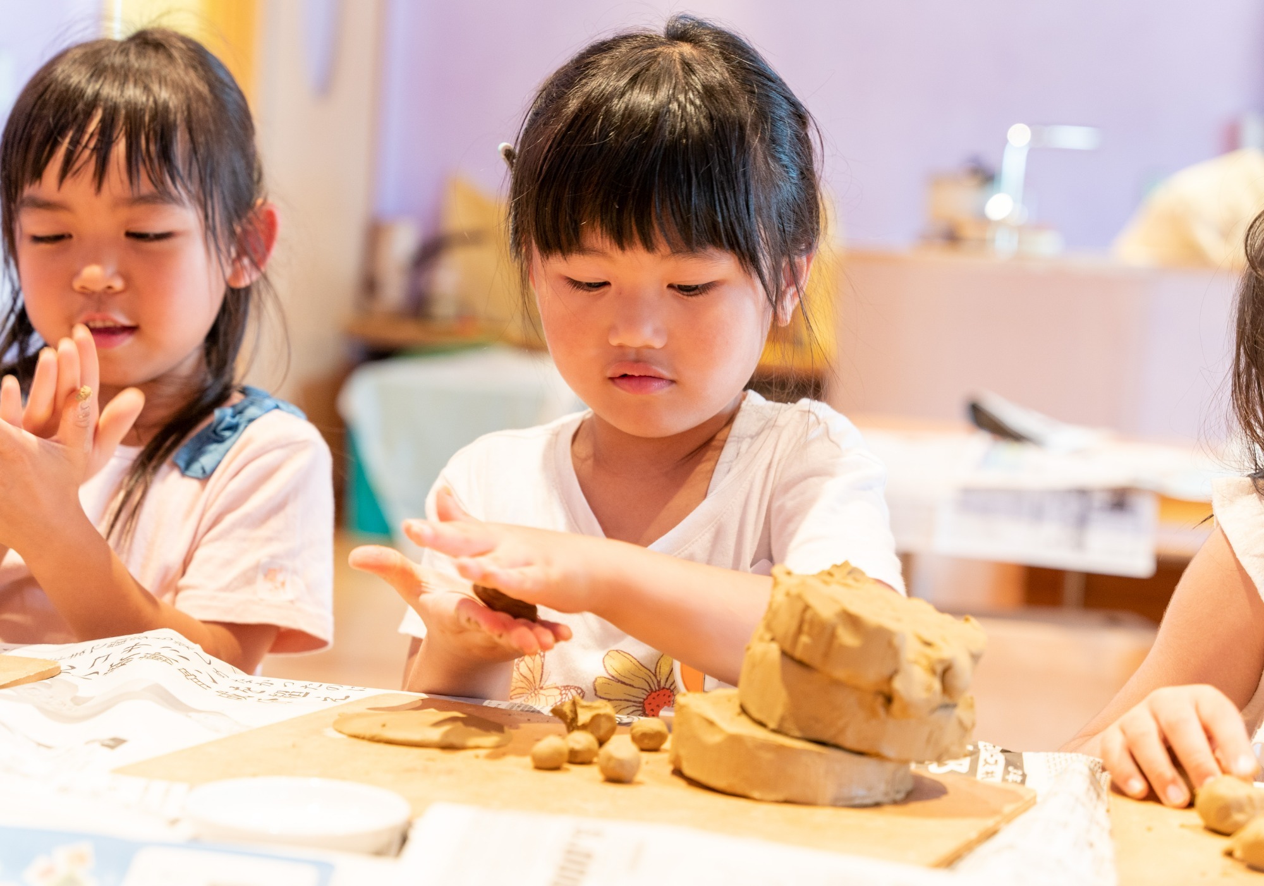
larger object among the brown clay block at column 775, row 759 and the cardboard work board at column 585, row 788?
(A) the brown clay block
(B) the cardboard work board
B
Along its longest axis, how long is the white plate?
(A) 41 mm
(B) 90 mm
B
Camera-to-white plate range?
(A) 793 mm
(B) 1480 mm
A
